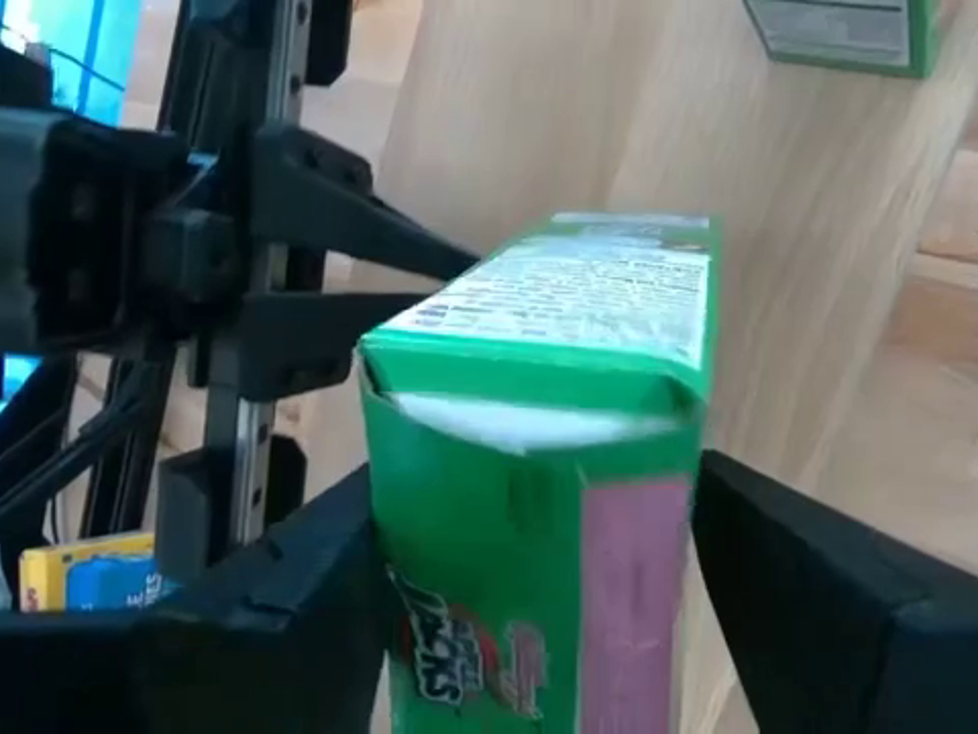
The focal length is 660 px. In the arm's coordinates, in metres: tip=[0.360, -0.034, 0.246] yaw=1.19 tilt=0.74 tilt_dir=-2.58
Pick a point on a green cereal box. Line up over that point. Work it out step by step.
Green cereal box: pixel (536, 376)
Going straight down, the gripper lands at: (743, 445)
Error right in the image ≈ 0.019 m (as if seen from straight overhead; perspective puts the point's pixel left of the landing spot)
Error up in the image ≈ 0.016 m
Image right, in the arm's axes = (cos(yaw), sin(yaw)) = (cos(1.19), sin(1.19)) = (0.372, 0.928)
Image up, in the arm's axes = (-sin(yaw), cos(yaw)) = (-0.928, 0.372)
Move = error right × image right + error up × image up = 0.019 × (0.372, 0.928) + 0.016 × (-0.928, 0.372) = (-0.008, 0.024) m
Target = tip + move = (0.360, -0.034) + (-0.008, 0.024) = (0.352, -0.010) m
Distance to move = √((-0.008)² + 0.024²) = 0.025 m
Lined up before the move (within 0.02 m)? 0.025 ≥ 0.02, so no
